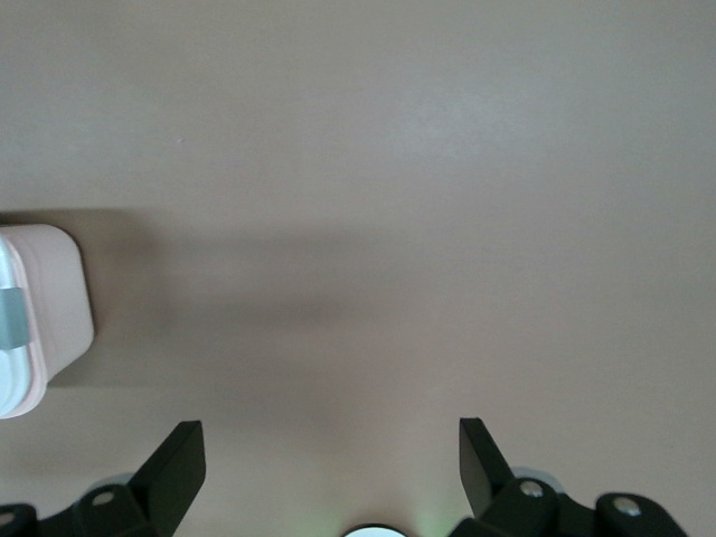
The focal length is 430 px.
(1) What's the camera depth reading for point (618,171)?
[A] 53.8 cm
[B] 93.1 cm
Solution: [A] 53.8 cm
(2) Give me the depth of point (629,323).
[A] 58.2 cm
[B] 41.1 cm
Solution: [A] 58.2 cm
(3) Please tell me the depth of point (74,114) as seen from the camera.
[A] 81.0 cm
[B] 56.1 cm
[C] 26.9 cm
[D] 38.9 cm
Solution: [B] 56.1 cm
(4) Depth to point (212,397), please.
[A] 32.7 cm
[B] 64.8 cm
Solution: [B] 64.8 cm
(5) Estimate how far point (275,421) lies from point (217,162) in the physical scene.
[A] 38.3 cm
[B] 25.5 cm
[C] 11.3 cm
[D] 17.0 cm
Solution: [A] 38.3 cm
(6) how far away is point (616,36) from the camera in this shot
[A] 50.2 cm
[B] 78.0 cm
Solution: [A] 50.2 cm
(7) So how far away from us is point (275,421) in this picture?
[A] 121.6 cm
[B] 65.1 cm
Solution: [B] 65.1 cm
